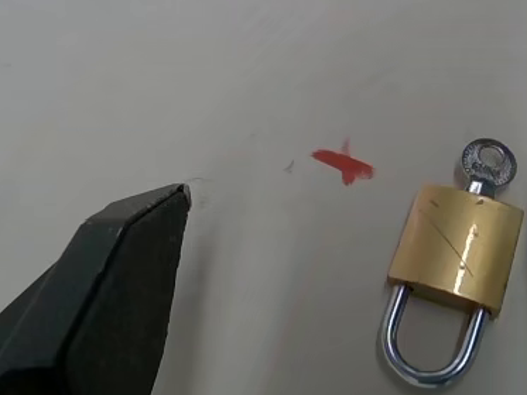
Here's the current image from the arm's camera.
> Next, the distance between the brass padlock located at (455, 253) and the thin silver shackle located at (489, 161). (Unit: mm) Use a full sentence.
As the crow flies, the brass padlock located at (455, 253) to the thin silver shackle located at (489, 161) is 25 mm.
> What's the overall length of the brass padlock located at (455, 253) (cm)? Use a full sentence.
In real life, the brass padlock located at (455, 253) is about 5.4 cm long.
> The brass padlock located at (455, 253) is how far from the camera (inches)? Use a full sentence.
In camera coordinates, the brass padlock located at (455, 253) has a depth of 4.2 in.
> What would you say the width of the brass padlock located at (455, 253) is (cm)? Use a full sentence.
The breadth of the brass padlock located at (455, 253) is about 2.2 cm.
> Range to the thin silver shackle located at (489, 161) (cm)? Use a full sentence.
The distance between the lens and the thin silver shackle located at (489, 161) is 12.0 cm.
